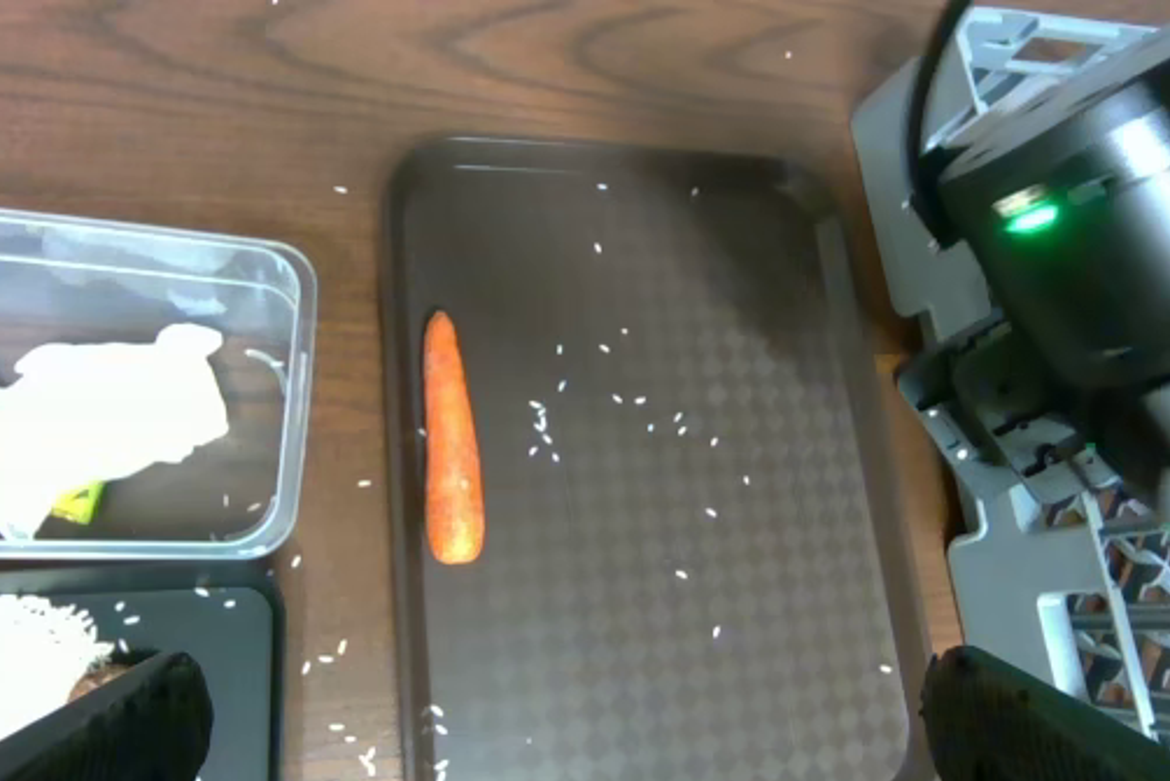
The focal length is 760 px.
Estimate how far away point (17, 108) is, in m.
0.397
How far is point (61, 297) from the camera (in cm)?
35.4
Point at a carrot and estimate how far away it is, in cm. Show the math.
Location: (453, 481)
Endpoints: (451, 320), (456, 562)
Apparent size = √((456 − 451)² + (562 − 320)²) = 242 px
True size ≈ 13.1 cm
Depth = focal length × true size / apparent size = 760 × 13.1 / 242 = 41.1 cm
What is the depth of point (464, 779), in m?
0.367
